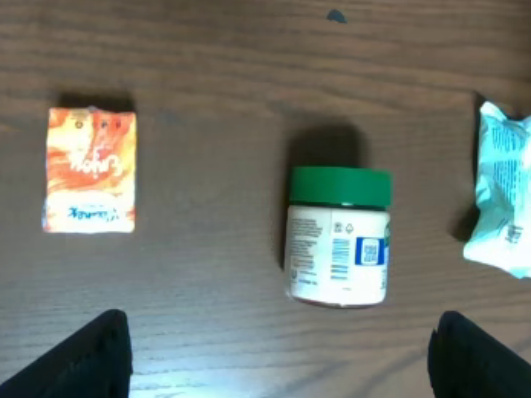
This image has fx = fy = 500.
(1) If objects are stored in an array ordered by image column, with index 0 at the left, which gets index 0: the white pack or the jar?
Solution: the jar
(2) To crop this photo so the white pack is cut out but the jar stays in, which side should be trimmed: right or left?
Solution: right
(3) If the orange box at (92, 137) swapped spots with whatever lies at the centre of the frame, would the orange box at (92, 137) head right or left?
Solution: right
